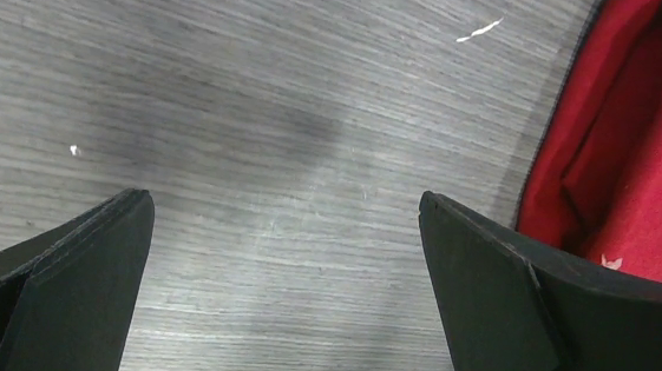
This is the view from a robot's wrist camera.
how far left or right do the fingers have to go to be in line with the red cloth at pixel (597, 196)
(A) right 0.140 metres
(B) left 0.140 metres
A
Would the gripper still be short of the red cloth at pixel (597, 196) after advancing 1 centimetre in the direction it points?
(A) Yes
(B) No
A
